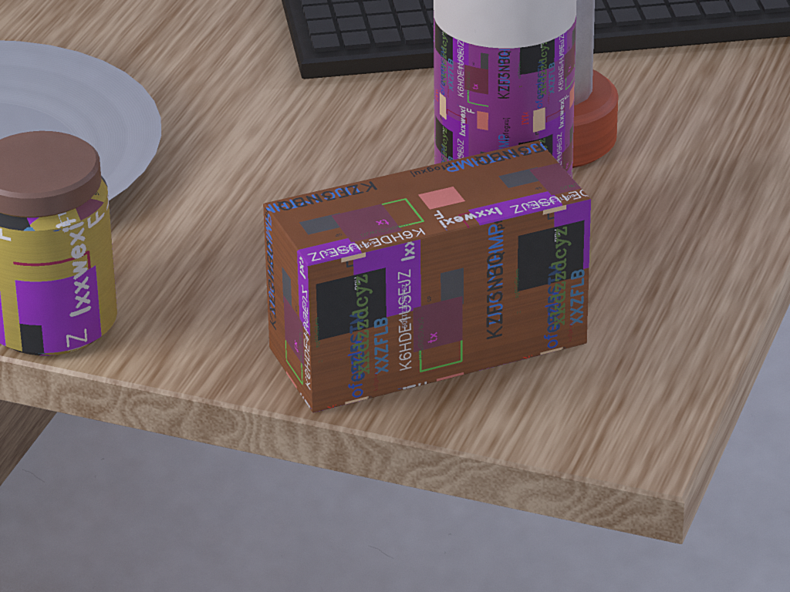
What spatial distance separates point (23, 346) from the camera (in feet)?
5.17

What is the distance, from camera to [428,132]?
1.77 m

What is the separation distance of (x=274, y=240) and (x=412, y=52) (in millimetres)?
327

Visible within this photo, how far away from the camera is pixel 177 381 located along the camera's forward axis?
1.56 m

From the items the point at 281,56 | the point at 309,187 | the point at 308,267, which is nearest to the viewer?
the point at 308,267

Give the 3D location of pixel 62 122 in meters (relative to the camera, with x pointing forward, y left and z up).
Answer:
(1.779, 0.200, 0.104)

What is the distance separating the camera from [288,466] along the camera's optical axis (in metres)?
2.59

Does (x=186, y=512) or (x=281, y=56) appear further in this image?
(x=186, y=512)

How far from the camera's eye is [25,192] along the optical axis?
5.007 ft

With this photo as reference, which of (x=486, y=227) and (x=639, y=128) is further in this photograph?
(x=639, y=128)

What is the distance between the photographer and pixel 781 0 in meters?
1.87

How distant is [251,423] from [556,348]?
0.554 feet

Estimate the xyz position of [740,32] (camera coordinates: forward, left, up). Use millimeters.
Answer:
(1854, -216, 165)

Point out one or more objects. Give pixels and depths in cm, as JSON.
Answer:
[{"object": "jar", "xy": [54, 244], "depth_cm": 153.9}]

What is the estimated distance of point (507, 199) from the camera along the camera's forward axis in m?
1.53

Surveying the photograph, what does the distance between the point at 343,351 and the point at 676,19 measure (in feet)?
1.43

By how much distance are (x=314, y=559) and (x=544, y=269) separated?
973 millimetres

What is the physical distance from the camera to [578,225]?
154.1 centimetres
